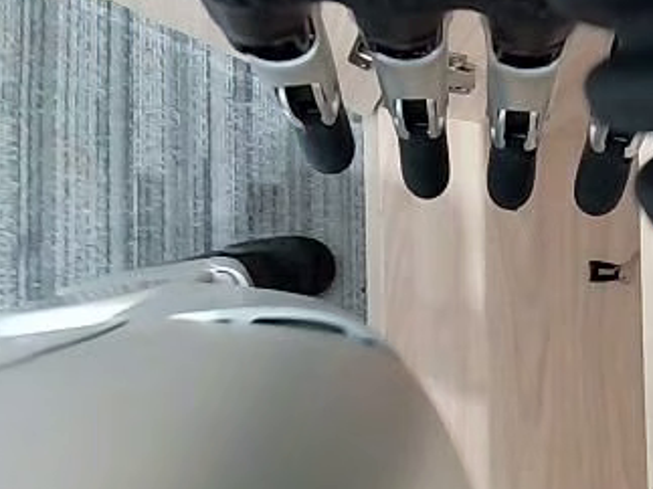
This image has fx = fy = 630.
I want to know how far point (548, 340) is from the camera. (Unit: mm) 604
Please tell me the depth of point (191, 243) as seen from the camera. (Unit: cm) 63.4
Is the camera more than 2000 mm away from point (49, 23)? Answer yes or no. no
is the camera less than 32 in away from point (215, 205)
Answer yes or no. yes
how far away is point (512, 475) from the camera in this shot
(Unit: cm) 56.9
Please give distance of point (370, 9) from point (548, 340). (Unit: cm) 56.7
